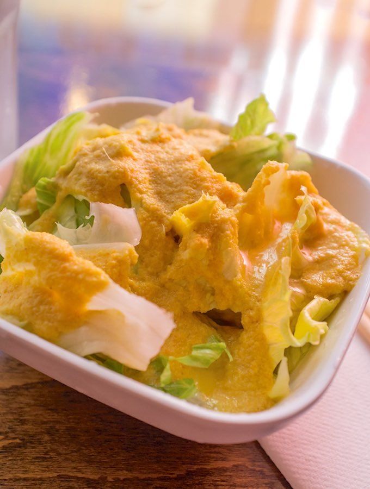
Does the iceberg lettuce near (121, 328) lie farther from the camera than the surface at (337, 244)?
no
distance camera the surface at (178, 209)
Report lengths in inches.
11.9 in
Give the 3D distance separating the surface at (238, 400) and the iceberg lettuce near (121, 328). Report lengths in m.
0.044 m
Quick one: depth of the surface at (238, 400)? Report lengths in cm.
27.0 cm
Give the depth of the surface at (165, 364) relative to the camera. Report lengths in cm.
27.0 cm
